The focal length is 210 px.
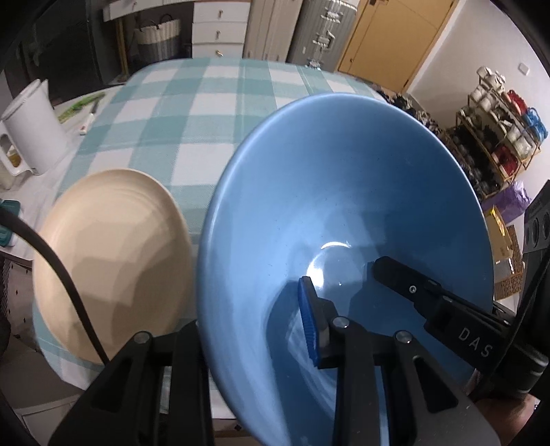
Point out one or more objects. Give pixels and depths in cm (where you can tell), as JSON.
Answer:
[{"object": "cream plate", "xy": [113, 254], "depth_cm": 17.6}, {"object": "white jug", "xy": [34, 127]}]

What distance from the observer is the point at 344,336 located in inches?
2.77

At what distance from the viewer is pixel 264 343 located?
0.102m

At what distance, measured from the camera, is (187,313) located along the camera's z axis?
177 millimetres

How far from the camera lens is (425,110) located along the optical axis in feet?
5.074

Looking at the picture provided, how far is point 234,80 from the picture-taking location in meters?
0.360

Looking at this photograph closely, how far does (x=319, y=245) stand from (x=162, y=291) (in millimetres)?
146

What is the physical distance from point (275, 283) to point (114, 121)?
38.8 centimetres

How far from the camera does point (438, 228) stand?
0.121 meters

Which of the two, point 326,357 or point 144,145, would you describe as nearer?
point 326,357

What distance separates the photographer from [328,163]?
117mm

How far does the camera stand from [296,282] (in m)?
0.130

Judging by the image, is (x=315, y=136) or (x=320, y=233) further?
(x=320, y=233)

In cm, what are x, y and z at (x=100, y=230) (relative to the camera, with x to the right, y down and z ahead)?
(-19.1, 0.2, 17.7)

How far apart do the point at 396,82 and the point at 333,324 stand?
2.594m

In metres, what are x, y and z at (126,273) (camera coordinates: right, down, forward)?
(-0.149, 0.046, 0.173)

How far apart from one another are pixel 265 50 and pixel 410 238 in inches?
58.57

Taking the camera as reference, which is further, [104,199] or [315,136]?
[104,199]
